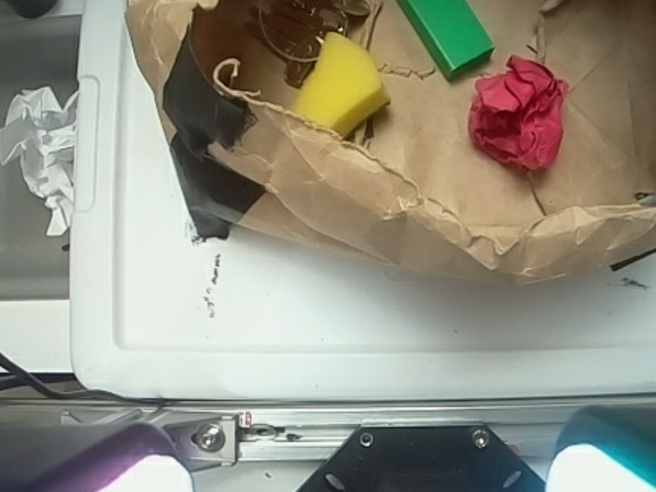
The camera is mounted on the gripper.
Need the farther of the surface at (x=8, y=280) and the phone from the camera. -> Not in frame.
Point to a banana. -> Not in frame.
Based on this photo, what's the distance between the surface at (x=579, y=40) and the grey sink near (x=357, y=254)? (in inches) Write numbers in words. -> Not in the image.
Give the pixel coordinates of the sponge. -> (x=340, y=87)
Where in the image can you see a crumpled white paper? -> (x=40, y=135)
